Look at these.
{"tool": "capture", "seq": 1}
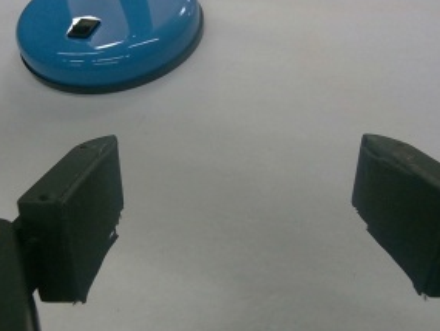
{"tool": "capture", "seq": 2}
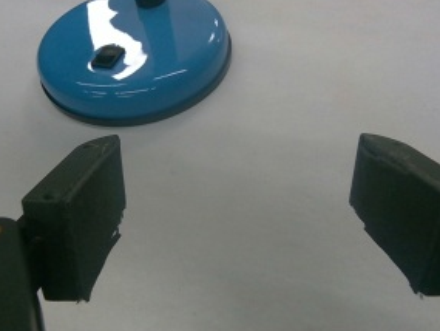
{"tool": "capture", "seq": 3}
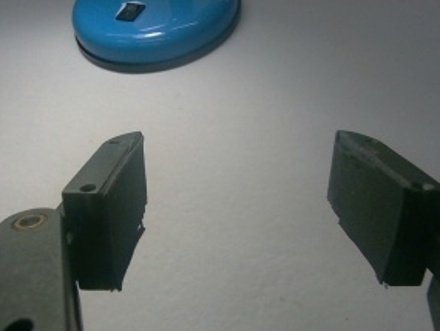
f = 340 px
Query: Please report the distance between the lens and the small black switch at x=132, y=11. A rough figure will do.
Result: 25 centimeters
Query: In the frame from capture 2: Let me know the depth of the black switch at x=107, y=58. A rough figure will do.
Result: 22 centimeters
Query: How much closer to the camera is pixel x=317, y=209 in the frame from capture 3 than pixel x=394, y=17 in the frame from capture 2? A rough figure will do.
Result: 10 centimeters
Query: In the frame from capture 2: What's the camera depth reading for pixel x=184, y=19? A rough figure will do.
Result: 24 centimeters
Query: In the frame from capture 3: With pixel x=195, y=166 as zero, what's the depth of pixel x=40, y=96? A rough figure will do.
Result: 5 centimeters
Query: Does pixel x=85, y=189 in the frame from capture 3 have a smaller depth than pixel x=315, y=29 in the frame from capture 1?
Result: Yes
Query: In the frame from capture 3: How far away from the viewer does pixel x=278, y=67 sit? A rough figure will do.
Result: 24 centimeters
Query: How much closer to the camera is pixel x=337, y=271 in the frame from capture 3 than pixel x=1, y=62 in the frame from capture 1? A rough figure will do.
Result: 10 centimeters
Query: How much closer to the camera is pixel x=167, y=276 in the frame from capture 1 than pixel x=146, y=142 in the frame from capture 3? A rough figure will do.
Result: 6 centimeters
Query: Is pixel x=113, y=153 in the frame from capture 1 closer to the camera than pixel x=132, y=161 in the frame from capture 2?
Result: Yes
